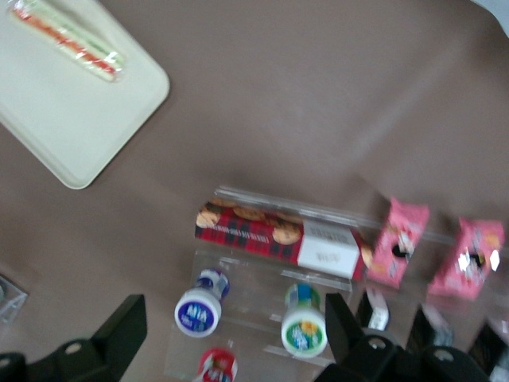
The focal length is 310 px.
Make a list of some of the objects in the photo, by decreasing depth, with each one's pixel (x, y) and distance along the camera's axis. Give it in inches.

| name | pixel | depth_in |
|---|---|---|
| clear acrylic stand | [254, 308] | 21.0 |
| white plastic tray | [74, 121] | 20.4 |
| clear acrylic stand | [261, 200] | 20.1 |
| pink snack packet | [404, 226] | 16.9 |
| pink snack packet | [464, 273] | 16.9 |
| red cookie box | [324, 247] | 15.6 |
| white bottle | [198, 313] | 14.4 |
| white bottle | [304, 335] | 14.0 |

